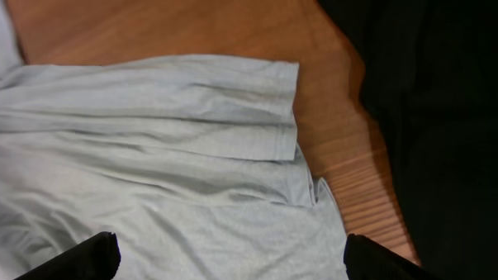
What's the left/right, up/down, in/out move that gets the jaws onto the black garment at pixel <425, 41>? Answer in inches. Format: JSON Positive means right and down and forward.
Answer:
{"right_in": 7.8, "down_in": -2.3, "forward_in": 8.8}
